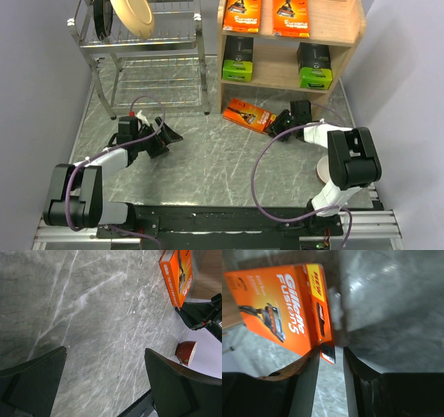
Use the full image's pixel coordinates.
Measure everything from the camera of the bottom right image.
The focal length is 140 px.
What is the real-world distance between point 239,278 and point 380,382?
0.709 ft

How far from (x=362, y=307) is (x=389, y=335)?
0.105 feet

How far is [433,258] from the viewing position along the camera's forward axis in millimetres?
75

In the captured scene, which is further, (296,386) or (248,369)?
(248,369)

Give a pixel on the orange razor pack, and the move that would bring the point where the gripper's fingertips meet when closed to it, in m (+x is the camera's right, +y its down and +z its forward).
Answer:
(281, 316), offset (-0.057, -0.037, 0.007)

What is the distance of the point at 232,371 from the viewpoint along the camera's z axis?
688 millimetres

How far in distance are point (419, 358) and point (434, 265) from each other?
0.216 feet

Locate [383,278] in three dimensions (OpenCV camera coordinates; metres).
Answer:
(0.034, -0.038, 0.096)

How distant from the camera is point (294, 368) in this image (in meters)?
0.087

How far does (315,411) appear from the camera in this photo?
30.0 centimetres

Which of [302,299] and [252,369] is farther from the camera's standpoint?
[252,369]

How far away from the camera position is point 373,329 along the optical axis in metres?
0.119

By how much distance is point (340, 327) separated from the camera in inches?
5.60

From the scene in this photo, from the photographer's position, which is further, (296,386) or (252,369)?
(252,369)

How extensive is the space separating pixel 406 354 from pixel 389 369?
25mm

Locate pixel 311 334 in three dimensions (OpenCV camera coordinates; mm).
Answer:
(-25, 1, 138)

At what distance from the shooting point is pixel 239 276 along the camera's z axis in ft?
0.576

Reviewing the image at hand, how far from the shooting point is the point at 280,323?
0.165m
